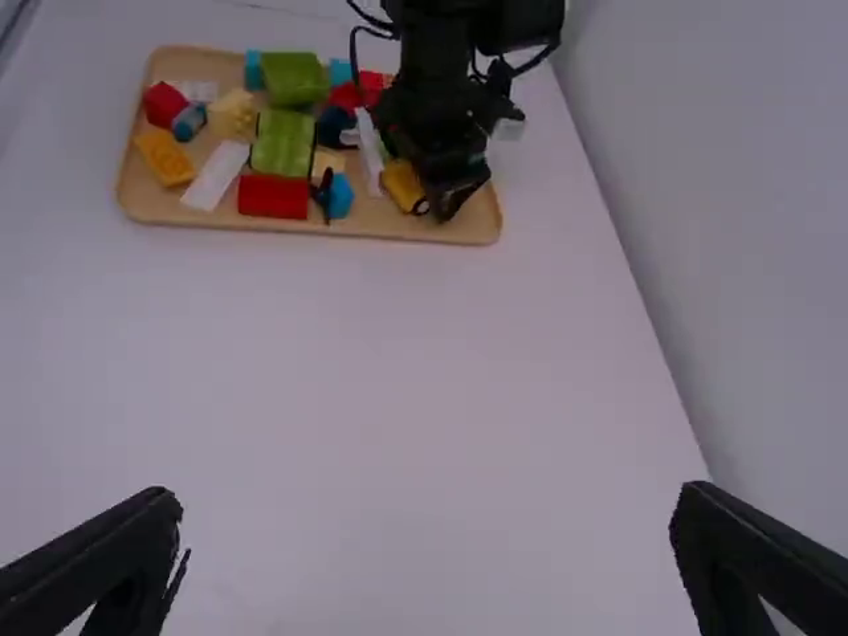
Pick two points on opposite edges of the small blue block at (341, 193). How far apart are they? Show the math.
Physical size ≈ 4.3 cm
Edge pixels: (340, 219), (343, 175)
Size in the image = sqrt((343 - 340)^2 + (219 - 175)^2) = 44 px
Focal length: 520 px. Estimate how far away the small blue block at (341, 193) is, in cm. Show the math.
Distance from the camera = focal length * physical size / size in the image = 520 * 4.3 / 44 = 50.8 cm
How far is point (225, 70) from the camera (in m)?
0.60
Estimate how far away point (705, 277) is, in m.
0.52
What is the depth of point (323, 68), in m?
0.57
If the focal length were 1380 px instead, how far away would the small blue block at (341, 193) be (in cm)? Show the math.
Distance from the camera = focal length * physical size / size in the image = 1380 * 4.3 / 44 = 134.9 cm
